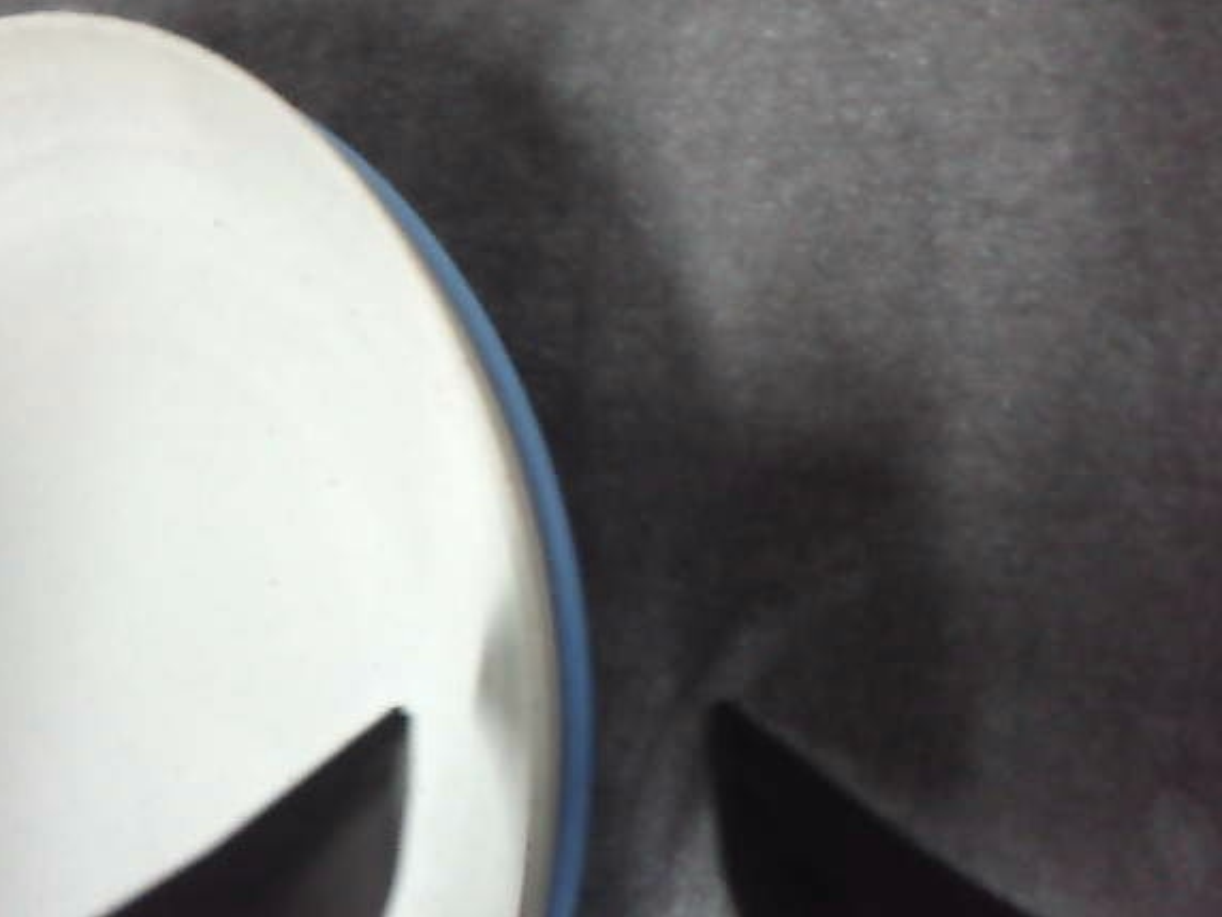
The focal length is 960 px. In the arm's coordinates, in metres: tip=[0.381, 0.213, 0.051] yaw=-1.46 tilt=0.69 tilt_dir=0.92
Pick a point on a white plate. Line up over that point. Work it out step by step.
White plate: at (135, 469)
Where the gripper would land: (568, 736)
Error right in the picture: about -0.082 m
Error up in the picture: about 0.039 m
Picture right, in the arm's axes = (cos(yaw), sin(yaw)) = (cos(-1.46), sin(-1.46)) = (0.111, -0.994)
Picture up, in the arm's axes = (-sin(yaw), cos(yaw)) = (0.994, 0.111)
Move = error right * picture right + error up * picture up = -0.082 * (0.111, -0.994) + 0.039 * (0.994, 0.111) = (0.030, 0.086) m
New position = tip + move = (0.381, 0.213) + (0.030, 0.086) = (0.411, 0.299) m
Distance to move = sqrt(0.030^2 + 0.086^2) = 0.091 m
Lined up before moving (within 0.02 m)? 0.091 >= 0.02, so no
